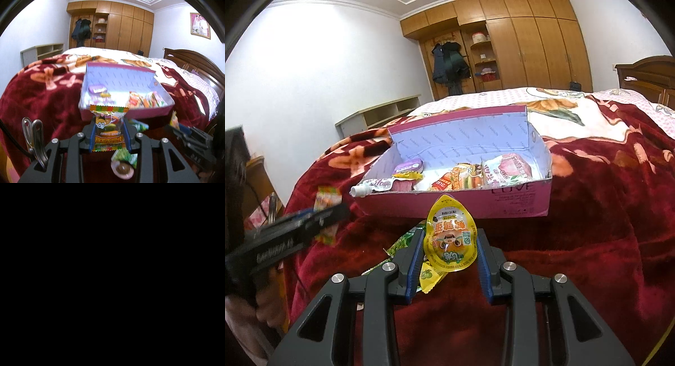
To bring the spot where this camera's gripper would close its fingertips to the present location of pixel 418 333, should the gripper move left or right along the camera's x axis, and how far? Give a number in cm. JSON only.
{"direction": "left", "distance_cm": 2.8}

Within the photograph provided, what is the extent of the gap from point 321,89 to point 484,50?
271.7 cm

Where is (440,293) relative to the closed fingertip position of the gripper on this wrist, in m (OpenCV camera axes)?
(-0.011, 0.064, 0.016)

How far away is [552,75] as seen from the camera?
6.247 ft

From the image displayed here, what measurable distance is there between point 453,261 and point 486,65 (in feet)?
10.945

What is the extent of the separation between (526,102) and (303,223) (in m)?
0.796

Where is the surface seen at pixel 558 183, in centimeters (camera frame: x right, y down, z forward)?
(14.7, -0.9, 20.4)

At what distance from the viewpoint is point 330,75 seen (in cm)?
112.9

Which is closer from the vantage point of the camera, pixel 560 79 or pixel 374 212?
pixel 374 212

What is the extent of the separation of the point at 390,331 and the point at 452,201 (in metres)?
0.089

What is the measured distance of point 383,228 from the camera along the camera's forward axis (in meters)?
0.231

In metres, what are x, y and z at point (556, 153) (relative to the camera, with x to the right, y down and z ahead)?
(0.176, -0.060, 0.246)

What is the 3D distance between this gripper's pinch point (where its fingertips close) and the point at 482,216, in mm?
73

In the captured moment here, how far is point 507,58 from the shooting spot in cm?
199.5

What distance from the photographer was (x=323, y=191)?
151 millimetres

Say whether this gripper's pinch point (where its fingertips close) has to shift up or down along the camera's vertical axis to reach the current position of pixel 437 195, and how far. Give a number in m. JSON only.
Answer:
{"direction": "up", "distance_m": 0.030}

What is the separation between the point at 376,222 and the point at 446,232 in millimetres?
174

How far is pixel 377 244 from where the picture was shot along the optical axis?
0.216 m

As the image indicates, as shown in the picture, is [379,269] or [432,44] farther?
[432,44]

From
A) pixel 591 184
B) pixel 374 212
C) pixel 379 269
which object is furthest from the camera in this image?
pixel 374 212

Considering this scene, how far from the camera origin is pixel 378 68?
174.8 centimetres

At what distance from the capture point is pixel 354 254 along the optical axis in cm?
20.9

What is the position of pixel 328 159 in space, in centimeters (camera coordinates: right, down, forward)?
(-35.1, -8.6, 40.3)

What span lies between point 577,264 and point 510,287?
111mm

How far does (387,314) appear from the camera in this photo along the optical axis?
4.9 centimetres

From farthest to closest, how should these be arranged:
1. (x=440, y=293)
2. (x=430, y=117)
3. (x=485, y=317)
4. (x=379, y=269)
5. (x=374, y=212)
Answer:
(x=430, y=117), (x=374, y=212), (x=440, y=293), (x=485, y=317), (x=379, y=269)

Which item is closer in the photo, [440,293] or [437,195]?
[440,293]
